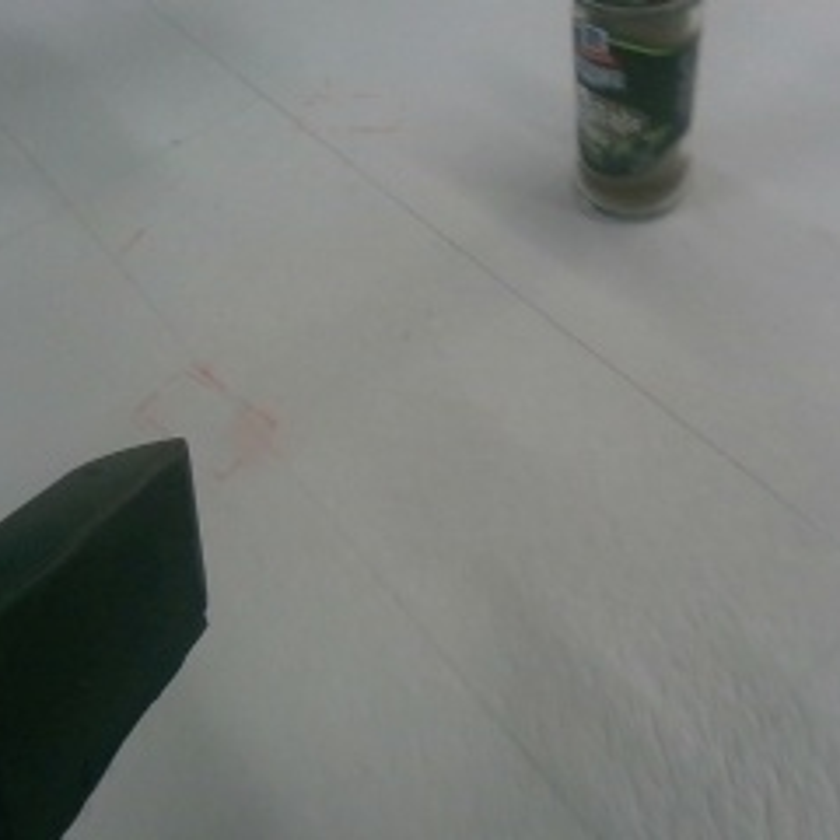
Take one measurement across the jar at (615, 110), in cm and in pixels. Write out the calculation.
True span ≈ 3.5 cm
Opposite edges: (575, 110), (691, 110)
Apparent span = 691 − 575 = 116 px
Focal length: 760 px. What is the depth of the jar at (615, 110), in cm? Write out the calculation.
Depth = focal length × true span ÷ apparent span = 760 × 3.5 ÷ 116 = 22.9 cm
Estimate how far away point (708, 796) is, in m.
0.17
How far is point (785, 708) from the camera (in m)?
0.17
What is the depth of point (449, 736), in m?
0.18
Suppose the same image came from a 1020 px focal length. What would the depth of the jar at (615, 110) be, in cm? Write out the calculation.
Depth = focal length × true span ÷ apparent span = 1020 × 3.5 ÷ 116 = 30.8 cm
